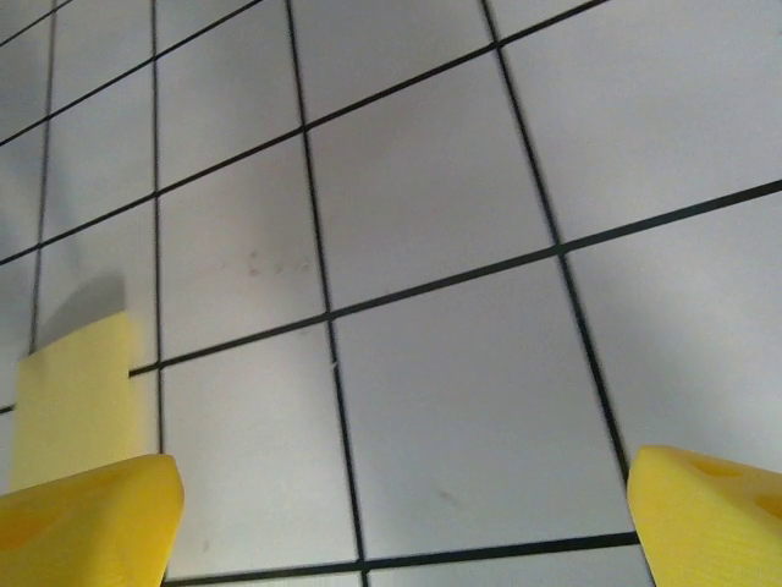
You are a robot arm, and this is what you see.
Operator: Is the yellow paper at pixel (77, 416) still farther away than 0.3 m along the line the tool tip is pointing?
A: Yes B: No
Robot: B
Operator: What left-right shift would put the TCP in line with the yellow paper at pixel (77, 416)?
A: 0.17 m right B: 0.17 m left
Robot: B
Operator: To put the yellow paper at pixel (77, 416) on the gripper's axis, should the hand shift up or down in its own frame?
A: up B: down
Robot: B
